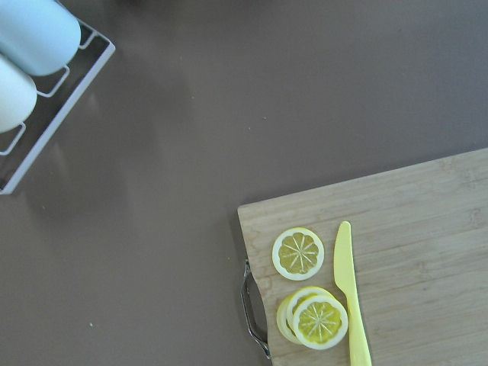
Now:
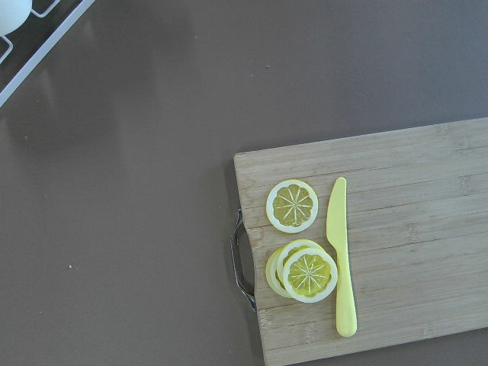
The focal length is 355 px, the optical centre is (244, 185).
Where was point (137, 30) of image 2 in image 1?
[137, 95]
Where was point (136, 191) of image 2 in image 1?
[149, 249]
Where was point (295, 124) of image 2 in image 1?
[295, 171]
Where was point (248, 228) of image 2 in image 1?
[257, 278]
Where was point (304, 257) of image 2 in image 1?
[313, 305]
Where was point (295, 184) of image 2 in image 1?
[299, 232]
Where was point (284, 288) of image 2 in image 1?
[295, 336]
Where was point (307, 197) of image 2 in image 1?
[312, 243]
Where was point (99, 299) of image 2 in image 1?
[123, 353]
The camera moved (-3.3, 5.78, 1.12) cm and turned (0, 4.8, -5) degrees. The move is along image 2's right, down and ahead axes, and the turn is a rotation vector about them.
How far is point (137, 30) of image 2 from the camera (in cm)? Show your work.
Match in image 1: (137, 95)
Lens distortion: small
Corrected for the turn = (137, 95) rotated by (0, -4.8, 5) degrees = (112, 82)
Disparity in y = 82 − 30 = 52 px
Pixels from centre = 82 − 185 = -103 px
Depth = (focal length × move down − pixels from centre × move ahead) ÷ disparity = (355 × 5.78 − (-103) × 1.12) ÷ 52 = (2051.9 − (-115.36)) ÷ 52 = 2167.26 ÷ 52 = 41.7 cm
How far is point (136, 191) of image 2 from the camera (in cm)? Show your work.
Match in image 1: (149, 249)
Lens distortion: small
Corrected for the turn = (149, 249) rotated by (0, -4.8, 5) degrees = (111, 241)
Disparity in y = 241 − 191 = 50 px
Pixels from centre = 241 − 185 = 56 px
Depth = (focal length × move down − pixels from centre × move ahead) ÷ disparity = (355 × 5.78 − 56 × 1.12) ÷ 50 = (2051.9 − 62.72) ÷ 50 = 1989.18 ÷ 50 = 39.8 cm
